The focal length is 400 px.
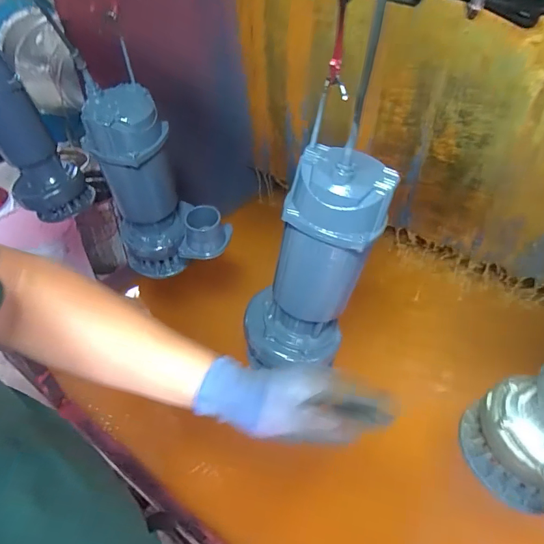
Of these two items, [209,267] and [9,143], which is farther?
[209,267]

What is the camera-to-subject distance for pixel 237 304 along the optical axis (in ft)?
5.126

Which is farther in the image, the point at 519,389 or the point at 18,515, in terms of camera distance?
the point at 519,389

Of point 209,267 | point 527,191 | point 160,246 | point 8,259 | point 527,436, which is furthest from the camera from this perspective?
point 209,267

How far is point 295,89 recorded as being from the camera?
1.410 metres

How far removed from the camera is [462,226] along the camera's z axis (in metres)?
1.288

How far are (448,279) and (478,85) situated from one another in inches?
29.42

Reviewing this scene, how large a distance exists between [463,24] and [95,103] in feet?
2.874

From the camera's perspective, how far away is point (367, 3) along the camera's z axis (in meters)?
1.033

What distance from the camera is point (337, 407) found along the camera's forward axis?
38.7 centimetres

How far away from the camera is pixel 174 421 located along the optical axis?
4.261 ft

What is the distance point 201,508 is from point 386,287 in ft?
3.199

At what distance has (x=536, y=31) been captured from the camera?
893 millimetres

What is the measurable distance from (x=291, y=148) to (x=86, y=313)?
131.5 centimetres

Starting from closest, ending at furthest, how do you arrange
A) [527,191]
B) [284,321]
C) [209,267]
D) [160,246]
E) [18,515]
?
[18,515], [284,321], [160,246], [527,191], [209,267]

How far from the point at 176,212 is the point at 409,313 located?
95.7 centimetres

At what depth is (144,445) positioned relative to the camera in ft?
4.095

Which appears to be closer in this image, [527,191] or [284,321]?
[284,321]

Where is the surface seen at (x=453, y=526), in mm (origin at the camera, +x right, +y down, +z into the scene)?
(480, 670, 1063)

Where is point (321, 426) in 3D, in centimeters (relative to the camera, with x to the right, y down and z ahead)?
(4.6, 14.4, 37.4)

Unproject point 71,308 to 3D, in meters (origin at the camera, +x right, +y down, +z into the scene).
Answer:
(-0.200, 0.037, 0.402)

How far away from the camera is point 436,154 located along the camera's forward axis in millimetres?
1182

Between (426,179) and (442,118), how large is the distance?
0.639 feet
